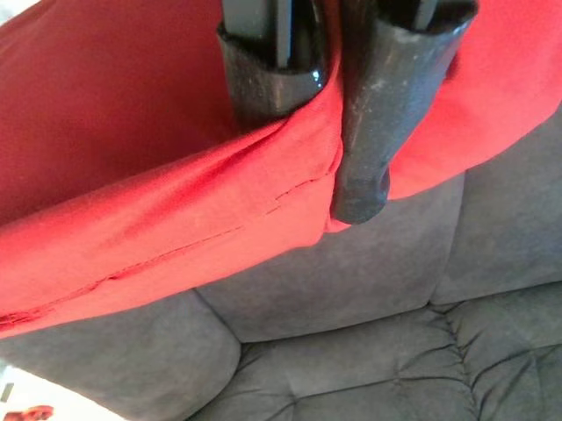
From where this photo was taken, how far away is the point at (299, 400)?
Roughly 80 centimeters from the viewpoint.

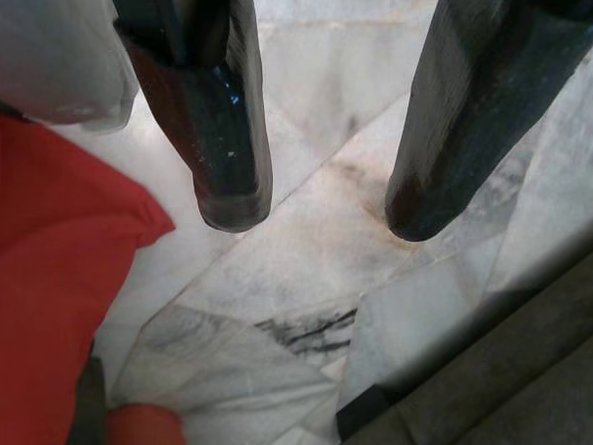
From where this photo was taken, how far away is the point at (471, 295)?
Roughly 82 centimeters from the viewpoint.

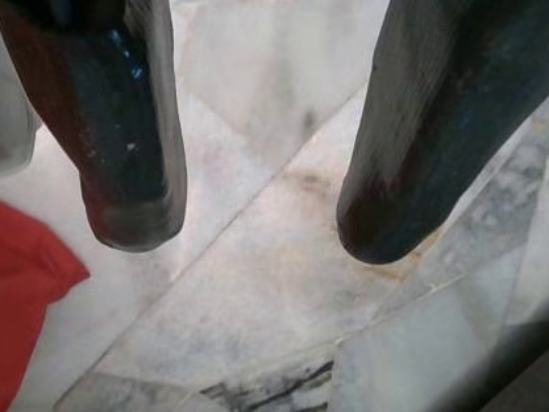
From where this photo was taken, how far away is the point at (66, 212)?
Roughly 58 centimeters from the viewpoint.

